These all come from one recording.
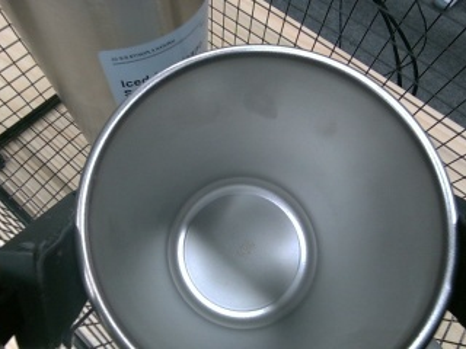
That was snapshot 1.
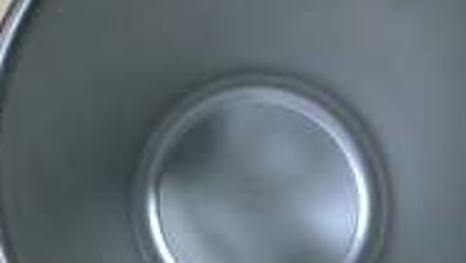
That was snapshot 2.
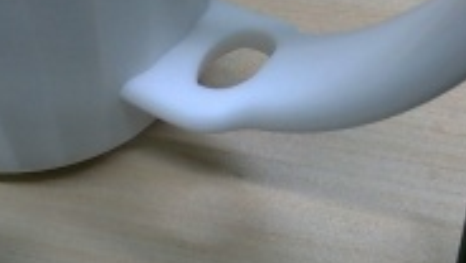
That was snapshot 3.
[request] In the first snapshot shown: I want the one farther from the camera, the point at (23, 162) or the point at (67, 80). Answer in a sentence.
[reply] Looking at the point at (23, 162) and the point at (67, 80), the one further back is the point at (23, 162).
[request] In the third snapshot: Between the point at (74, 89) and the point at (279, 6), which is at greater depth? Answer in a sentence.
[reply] Seen from the camera, of the point at (74, 89) and the point at (279, 6) the further one is the point at (279, 6).
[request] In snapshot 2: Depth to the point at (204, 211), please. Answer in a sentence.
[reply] The camera sees the point at (204, 211) at a depth of 11.1 cm.
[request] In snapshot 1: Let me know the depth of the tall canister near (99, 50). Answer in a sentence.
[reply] The depth at the tall canister near (99, 50) is 11.7 cm.
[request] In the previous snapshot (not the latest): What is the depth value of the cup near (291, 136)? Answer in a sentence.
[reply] Judging by eye, the cup near (291, 136) is 11.5 cm from the camera.
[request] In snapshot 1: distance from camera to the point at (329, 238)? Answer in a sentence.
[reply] The distance from the camera to the point at (329, 238) is 10.2 cm.
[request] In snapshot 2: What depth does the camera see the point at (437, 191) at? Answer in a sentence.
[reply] The distance between the lens and the point at (437, 191) is 9.5 cm.
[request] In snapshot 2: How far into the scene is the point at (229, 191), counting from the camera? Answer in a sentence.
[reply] The point at (229, 191) lies at roughly 11.2 cm from the camera.
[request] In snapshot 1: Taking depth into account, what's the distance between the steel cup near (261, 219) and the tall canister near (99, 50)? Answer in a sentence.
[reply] A straight line from the steel cup near (261, 219) to the tall canister near (99, 50) would be 8.8 cm long.
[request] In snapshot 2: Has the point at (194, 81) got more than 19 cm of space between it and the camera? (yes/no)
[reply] No
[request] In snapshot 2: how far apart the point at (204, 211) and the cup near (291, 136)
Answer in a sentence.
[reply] Taking depth into account, the point at (204, 211) and the cup near (291, 136) are 2.4 cm apart.
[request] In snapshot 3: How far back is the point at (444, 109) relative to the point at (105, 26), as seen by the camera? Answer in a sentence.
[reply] How much farther the point at (444, 109) is than the point at (105, 26) from the camera: 5.2 cm.
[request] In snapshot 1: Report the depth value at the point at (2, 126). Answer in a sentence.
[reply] Seen from the camera, the point at (2, 126) lies at a depth of 26.1 cm.
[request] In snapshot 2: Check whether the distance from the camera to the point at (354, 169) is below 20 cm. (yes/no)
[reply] Yes
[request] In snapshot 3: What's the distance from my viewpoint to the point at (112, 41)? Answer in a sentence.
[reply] Measured from the camera, the point at (112, 41) is 8.2 cm away.
